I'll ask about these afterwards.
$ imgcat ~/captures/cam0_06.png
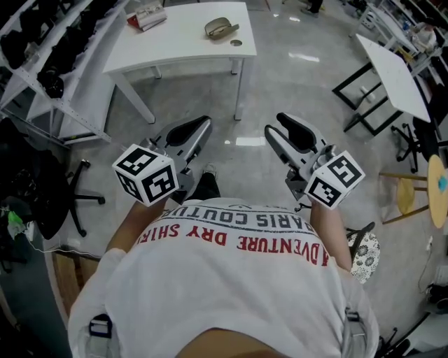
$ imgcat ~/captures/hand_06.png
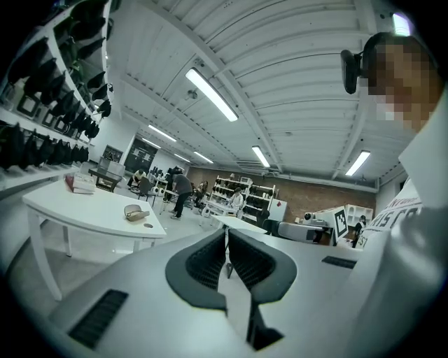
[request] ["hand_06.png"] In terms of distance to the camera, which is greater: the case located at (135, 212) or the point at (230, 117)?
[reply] The point at (230, 117)
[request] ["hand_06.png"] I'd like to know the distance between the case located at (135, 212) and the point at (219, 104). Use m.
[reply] 1.94 m
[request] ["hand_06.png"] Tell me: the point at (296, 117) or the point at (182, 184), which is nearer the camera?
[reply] The point at (296, 117)
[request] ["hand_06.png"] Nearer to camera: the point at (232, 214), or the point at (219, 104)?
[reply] The point at (219, 104)
